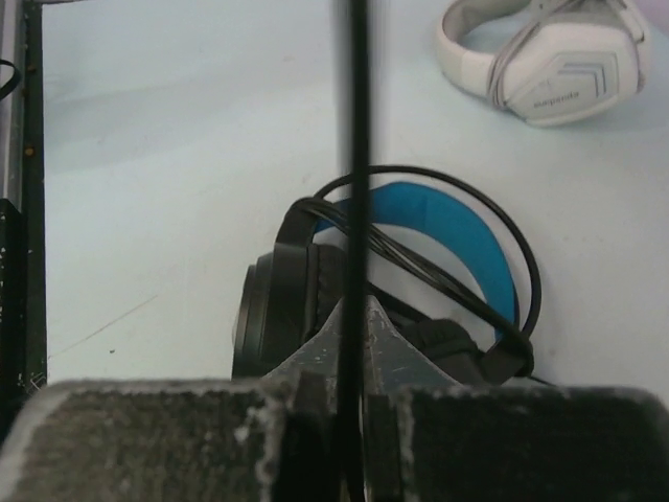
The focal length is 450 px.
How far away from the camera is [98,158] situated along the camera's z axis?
39.6 cm

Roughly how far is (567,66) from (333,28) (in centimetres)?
26.4

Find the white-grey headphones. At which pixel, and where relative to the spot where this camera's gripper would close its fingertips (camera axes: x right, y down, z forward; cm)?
(550,56), offset (17.3, -18.1, 21.6)

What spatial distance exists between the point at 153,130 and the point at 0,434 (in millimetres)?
262

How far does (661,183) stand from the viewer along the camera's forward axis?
395 mm

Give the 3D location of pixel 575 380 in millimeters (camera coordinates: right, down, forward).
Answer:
(163, 88, 295)

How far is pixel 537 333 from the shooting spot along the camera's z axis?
1.029 ft

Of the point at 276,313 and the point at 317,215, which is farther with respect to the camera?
the point at 317,215

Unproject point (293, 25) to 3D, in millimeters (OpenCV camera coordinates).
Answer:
(-47, -256, 513)

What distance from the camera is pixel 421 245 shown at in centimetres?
35.0

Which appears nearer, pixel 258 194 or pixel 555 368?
pixel 555 368

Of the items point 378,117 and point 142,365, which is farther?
point 378,117

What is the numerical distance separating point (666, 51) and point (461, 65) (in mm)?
301

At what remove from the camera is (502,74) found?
0.39 m

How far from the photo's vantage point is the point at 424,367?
8.6cm

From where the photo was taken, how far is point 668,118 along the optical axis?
446mm

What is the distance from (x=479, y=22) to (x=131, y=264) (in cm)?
43.3

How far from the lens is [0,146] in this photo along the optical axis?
0.40m
